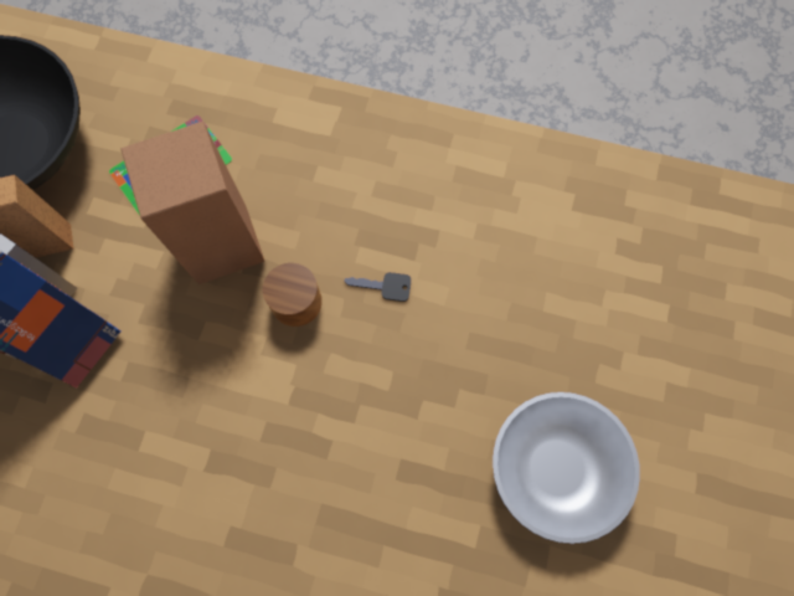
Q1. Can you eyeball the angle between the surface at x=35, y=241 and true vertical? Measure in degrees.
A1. about 0 deg

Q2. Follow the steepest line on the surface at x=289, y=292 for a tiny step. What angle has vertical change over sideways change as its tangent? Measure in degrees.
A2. about 0 deg

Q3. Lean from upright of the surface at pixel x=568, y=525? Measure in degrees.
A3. about 35 deg

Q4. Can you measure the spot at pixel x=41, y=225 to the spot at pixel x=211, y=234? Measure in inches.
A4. about 5 in

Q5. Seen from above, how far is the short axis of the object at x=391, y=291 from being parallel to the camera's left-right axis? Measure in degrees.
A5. about 81 deg

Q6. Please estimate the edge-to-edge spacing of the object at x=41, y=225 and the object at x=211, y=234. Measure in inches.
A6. about 3 in

